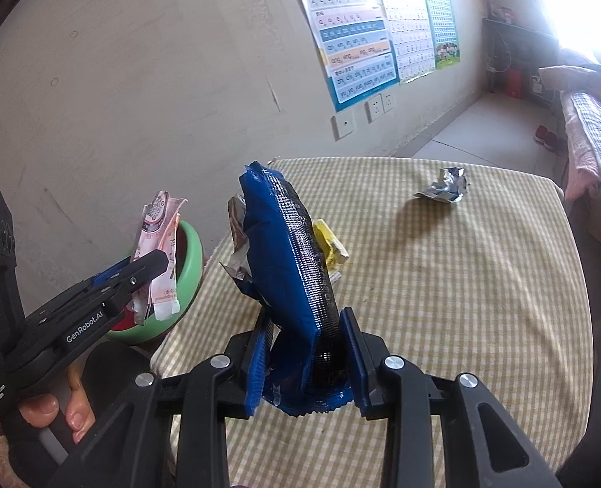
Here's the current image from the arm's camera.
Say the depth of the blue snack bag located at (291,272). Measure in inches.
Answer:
Roughly 3.9 inches from the viewpoint.
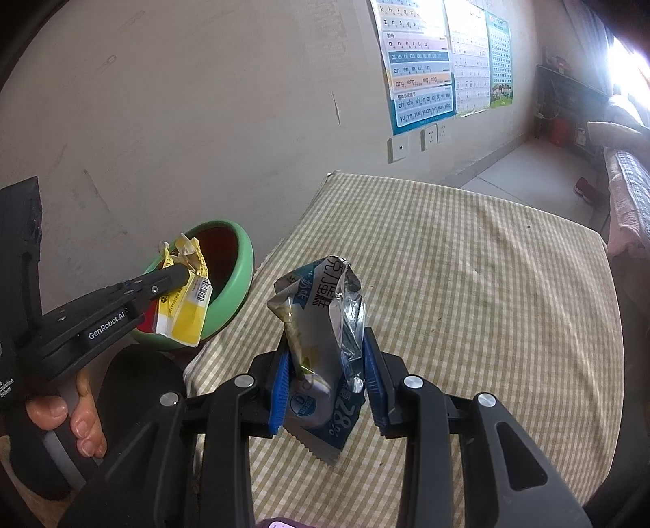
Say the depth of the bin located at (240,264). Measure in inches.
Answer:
Roughly 12.5 inches from the viewpoint.
